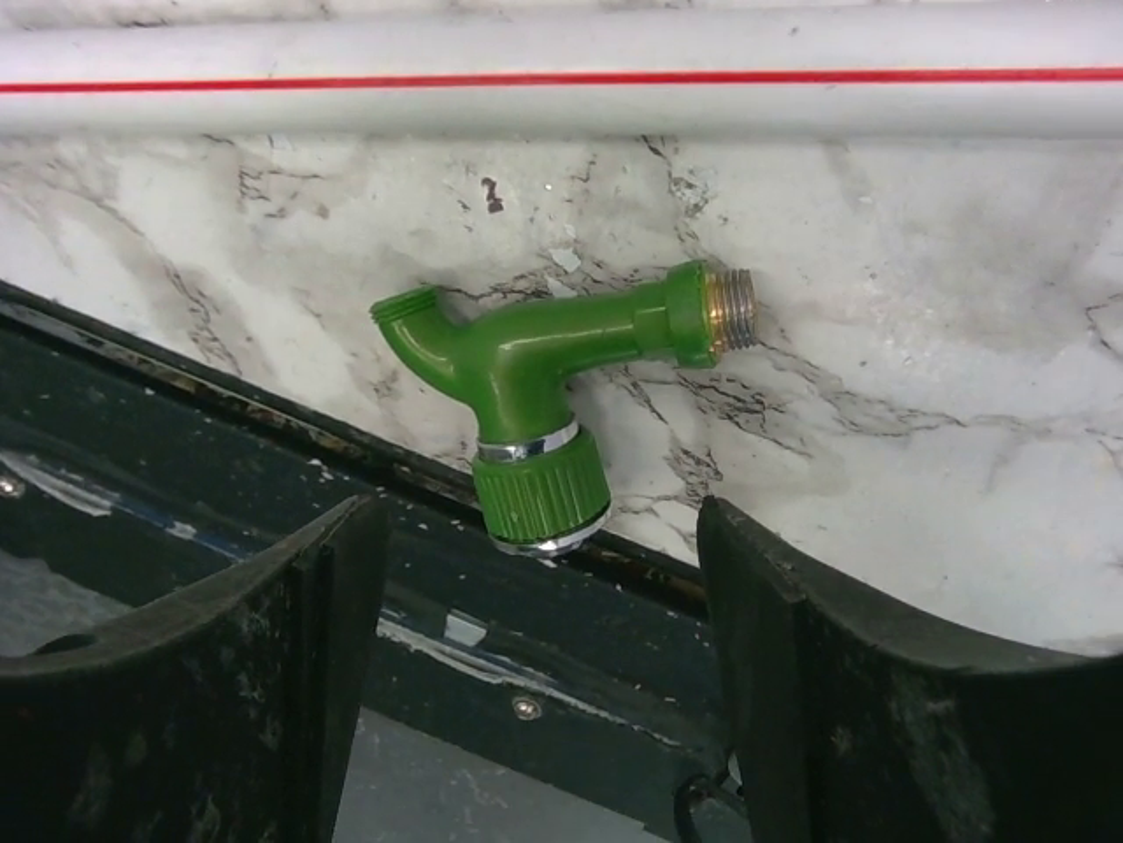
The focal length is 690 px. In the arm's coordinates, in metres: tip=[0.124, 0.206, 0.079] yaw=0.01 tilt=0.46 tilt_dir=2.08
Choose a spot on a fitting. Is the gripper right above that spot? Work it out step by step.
Fitting: at (504, 364)
Spot straight below the gripper: (602, 388)
Gap right in the image ~ -0.022 m
Gap up in the image ~ 0.016 m
Image right, in the arm's axes = (cos(yaw), sin(yaw)) = (cos(0.01), sin(0.01)) = (1.000, 0.010)
Image up, in the arm's axes = (-sin(yaw), cos(yaw)) = (-0.010, 1.000)
Move = gap right * image right + gap up * image up = -0.022 * (1.000, 0.010) + 0.016 * (-0.010, 1.000) = (-0.022, 0.016) m
Goal = tip + move = (0.124, 0.206) + (-0.022, 0.016) = (0.102, 0.222) m
Length of the move = sqrt((-0.022)**2 + 0.016**2) = 0.027 m
Lined up (within 0.02 m)? 0.027 >= 0.02, so no
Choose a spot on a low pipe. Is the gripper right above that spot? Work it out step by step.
Low pipe: at (930, 69)
Spot straight below the gripper: (602, 388)
Gap right in the image ~ 0.071 m
Gap up in the image ~ 0.085 m
Image right, in the arm's axes = (cos(yaw), sin(yaw)) = (cos(0.01), sin(0.01)) = (1.000, 0.010)
Image up, in the arm's axes = (-sin(yaw), cos(yaw)) = (-0.010, 1.000)
Move = gap right * image right + gap up * image up = 0.071 * (1.000, 0.010) + 0.085 * (-0.010, 1.000) = (0.070, 0.086) m
Goal = tip + move = (0.124, 0.206) + (0.070, 0.086) = (0.194, 0.292) m
Length of the move = sqrt(0.070**2 + 0.086**2) = 0.111 m
Lined up (within 0.02 m)? 0.111 >= 0.02, so no
